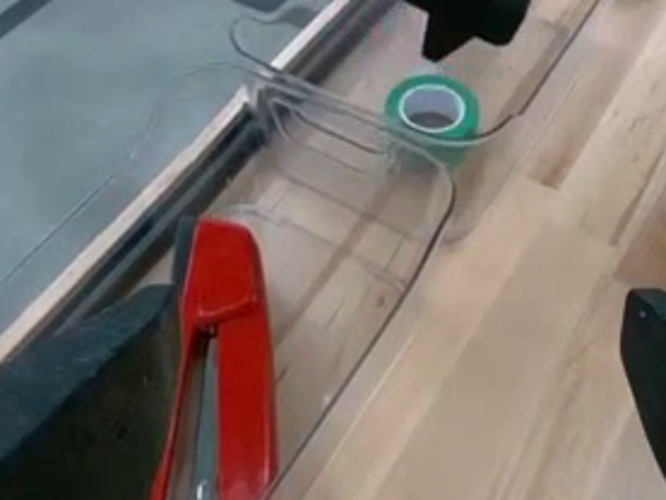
Question: Tell me the distance from the viewpoint to the point at [527, 32]. Tell me briefly.
Answer: 58.3 cm, roughly.

Question: Not the pixel distance, the real one: how far is the point at [585, 39] from the point at [63, 97]? Tell me briefly.
Answer: 148.4 cm or so.

Question: the point at [566, 349] or the point at [56, 364] nearer to camera
Tell me briefly.
Answer: The point at [56, 364] is in front.

Question: The point at [607, 174] is how far from the camera? Tell me briefly.
Answer: The camera is 50.2 cm from the point at [607, 174].

Question: What is the distance between the point at [607, 174] and the point at [527, 32], measured point to point? Tell me briefly.
Answer: Estimated: 14.5 cm.

Question: the depth at the point at [585, 39]? Tell me briefly.
Answer: Roughly 57.5 cm.

Question: How far apart, point to point, are the point at [56, 364] and the point at [566, 349]? Tell me briefly.
Answer: Around 38.8 cm, point to point.

